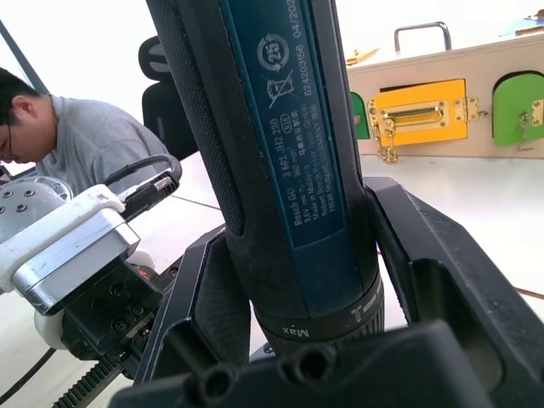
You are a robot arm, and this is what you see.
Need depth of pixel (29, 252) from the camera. ~117 millimetres.
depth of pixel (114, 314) ~141 millimetres.
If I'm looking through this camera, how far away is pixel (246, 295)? ~84 millimetres.
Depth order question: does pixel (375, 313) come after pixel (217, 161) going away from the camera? Yes.
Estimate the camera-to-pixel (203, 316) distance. ~64 millimetres.
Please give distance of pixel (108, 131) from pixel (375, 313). ~908 millimetres.
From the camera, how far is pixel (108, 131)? ~848 millimetres.
